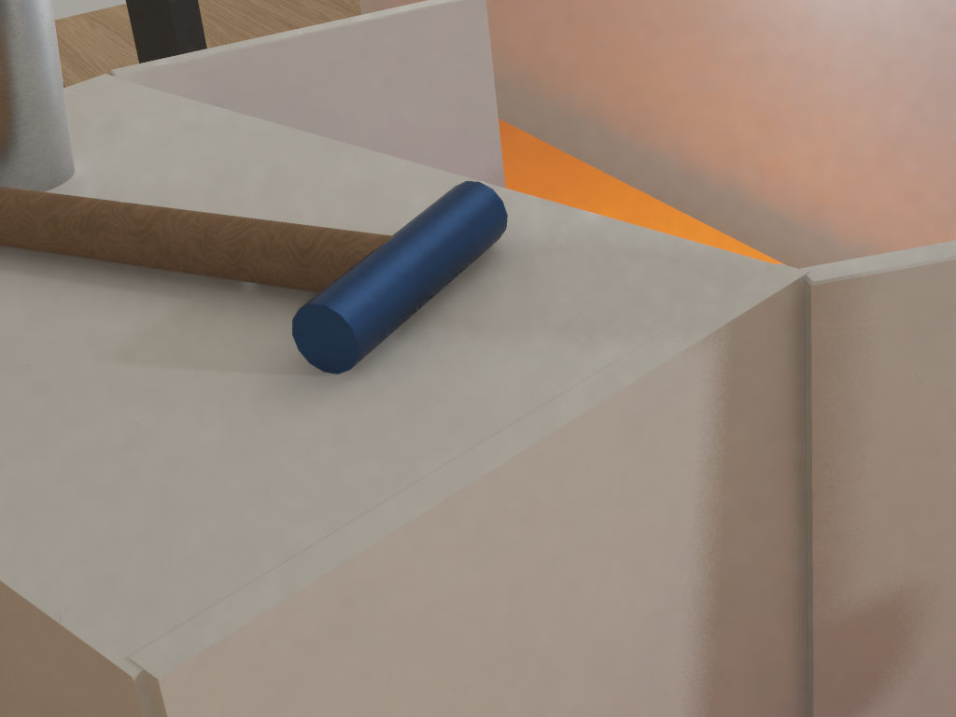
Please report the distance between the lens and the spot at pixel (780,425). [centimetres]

Approximately 58.6 centimetres.

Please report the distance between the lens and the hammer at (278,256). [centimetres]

Approximately 58.9 centimetres.

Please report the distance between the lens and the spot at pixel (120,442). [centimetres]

Approximately 51.6 centimetres.

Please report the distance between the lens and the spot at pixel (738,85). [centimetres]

Approximately 130.2 centimetres.

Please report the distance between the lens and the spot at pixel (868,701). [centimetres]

Approximately 66.1 centimetres.

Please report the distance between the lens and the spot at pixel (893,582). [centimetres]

Approximately 63.4 centimetres.

